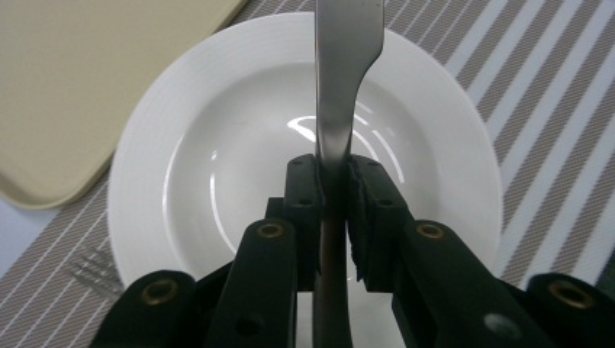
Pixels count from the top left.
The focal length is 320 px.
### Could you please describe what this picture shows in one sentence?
A black gripper holds a metal table knife above a white plate on a striped surface, with a beige tray and part of a fork nearby.

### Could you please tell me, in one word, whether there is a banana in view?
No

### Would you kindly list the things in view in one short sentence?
In view are a knife, a white plate, a fork, a beige tray, a striped surface and a black gripper.

### If I'm looking through this camera, how far away is the knife at pixel (343,80) in centimetres? Format: JSON
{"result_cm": 10.6}

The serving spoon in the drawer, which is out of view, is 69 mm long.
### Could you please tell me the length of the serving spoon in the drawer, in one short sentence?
The serving spoon in the drawer is 69 mm long.

### Is the gap between the camera and the plate at pixel (218,174) smaller than 10 cm? Format: JSON
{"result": false}

